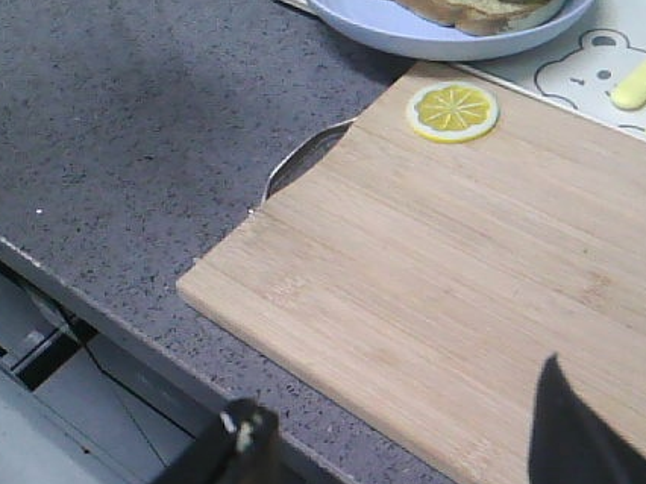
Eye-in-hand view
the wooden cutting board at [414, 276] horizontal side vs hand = Right
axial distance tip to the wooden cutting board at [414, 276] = 0.27 metres
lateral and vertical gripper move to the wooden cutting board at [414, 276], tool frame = Right: 0.01 metres; down: 0.08 metres
